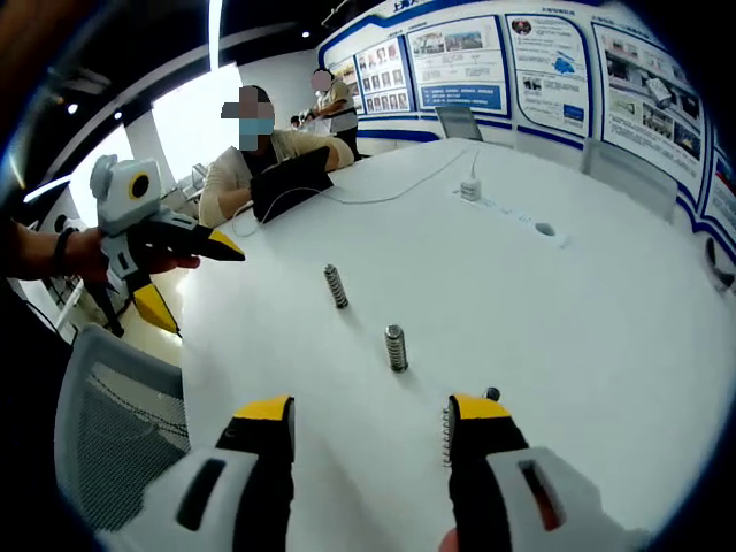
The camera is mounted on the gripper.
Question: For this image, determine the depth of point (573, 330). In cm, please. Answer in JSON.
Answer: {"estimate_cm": 19.5}

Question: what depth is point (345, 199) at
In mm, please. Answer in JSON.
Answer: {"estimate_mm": 532}

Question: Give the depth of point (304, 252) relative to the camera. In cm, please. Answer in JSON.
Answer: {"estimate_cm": 39.1}

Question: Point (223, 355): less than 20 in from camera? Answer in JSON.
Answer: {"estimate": true}

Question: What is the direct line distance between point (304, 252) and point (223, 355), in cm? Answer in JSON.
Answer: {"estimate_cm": 21.2}

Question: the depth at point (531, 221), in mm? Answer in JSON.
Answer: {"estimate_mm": 355}

